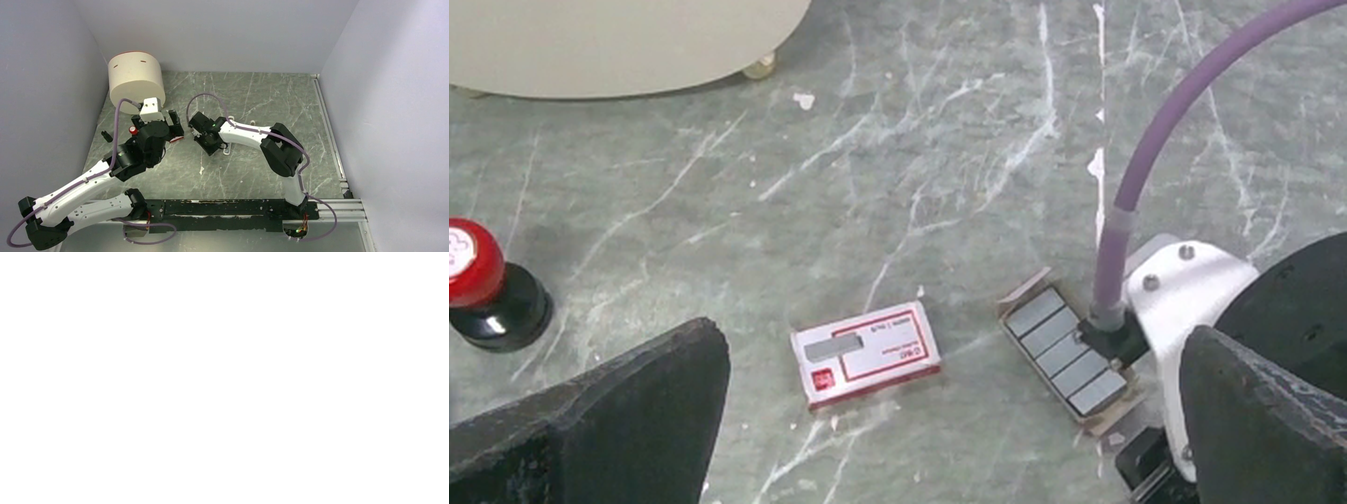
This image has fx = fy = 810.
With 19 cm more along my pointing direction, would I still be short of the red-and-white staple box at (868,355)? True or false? False.
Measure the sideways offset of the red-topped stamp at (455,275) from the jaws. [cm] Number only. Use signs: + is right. -21.0
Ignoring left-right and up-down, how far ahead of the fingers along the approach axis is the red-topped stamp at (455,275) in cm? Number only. 11.3
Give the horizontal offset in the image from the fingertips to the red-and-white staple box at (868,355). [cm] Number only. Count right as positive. -5.2
